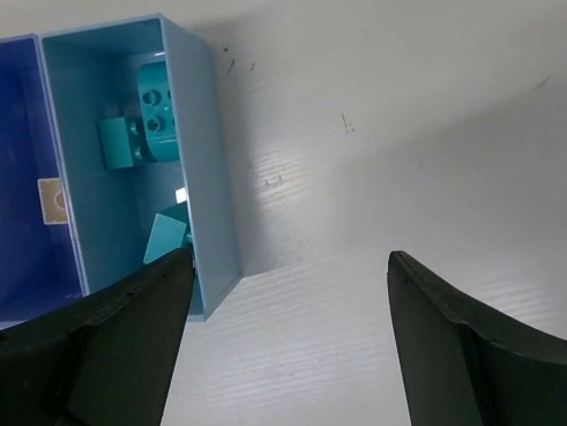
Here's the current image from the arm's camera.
Tell me the distance between the small pale square at (53, 199) and the spot at (270, 75). Tell me briefly. Looks like 17.1cm.
how far away is the spot at (273, 86) from the camera in this shot
Tell me briefly. Somewhere near 30.0cm.
What's the length of the vector from the spot at (16, 346) to the spot at (566, 277)? Tell me briefly. Estimated: 30.9cm.
Depth reading at the spot at (367, 46)? Tell me briefly. It's about 28.4cm away.
Would you say the small pale square at (53, 199) sits under 20cm away from the camera? Nope
